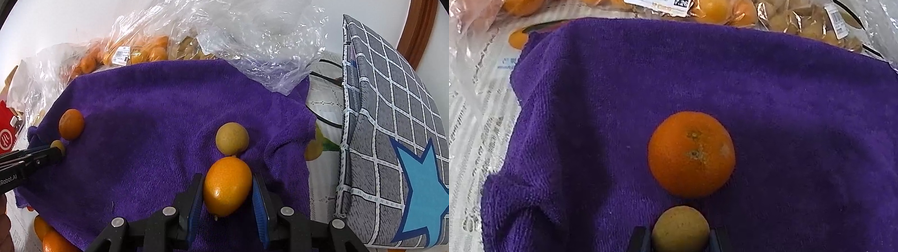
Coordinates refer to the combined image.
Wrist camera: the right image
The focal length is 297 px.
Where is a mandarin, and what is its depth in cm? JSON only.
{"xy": [691, 153], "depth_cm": 12.8}
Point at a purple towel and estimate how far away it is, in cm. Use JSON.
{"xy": [781, 96], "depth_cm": 20.2}
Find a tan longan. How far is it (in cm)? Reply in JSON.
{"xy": [680, 234], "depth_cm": 11.8}
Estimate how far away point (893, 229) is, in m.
0.157
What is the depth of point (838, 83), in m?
0.217
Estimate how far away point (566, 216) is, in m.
0.115
